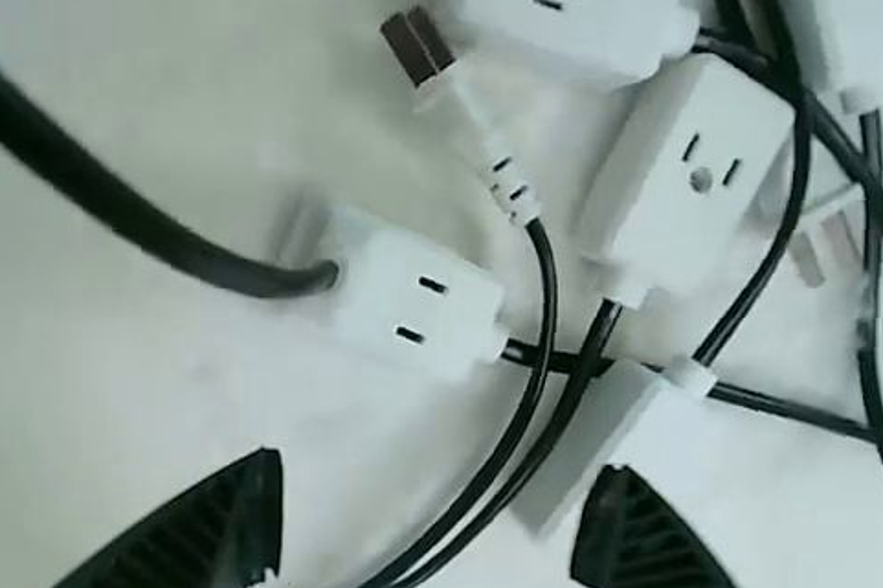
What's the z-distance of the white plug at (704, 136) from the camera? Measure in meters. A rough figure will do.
0.19m.

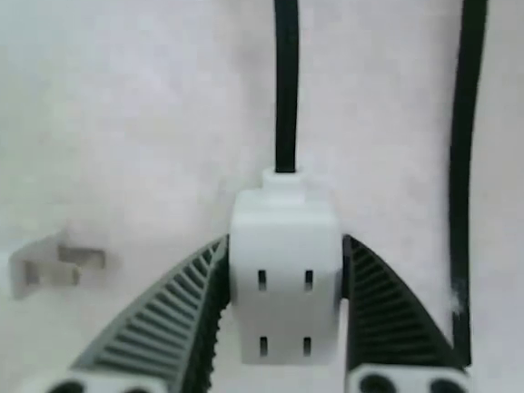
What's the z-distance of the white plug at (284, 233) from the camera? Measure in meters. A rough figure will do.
0.10m.

